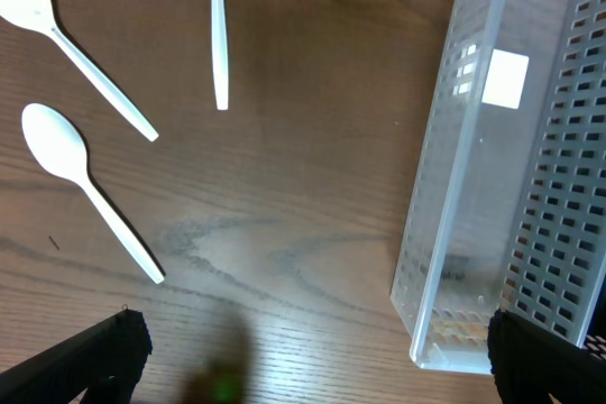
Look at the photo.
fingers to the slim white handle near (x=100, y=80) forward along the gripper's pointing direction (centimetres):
21.9
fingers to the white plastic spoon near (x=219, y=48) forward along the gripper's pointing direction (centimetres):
23.8
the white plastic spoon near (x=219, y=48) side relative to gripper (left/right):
left
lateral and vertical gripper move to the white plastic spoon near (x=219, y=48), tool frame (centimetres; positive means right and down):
-7.4, -5.5
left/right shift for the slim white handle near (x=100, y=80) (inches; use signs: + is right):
-6.4
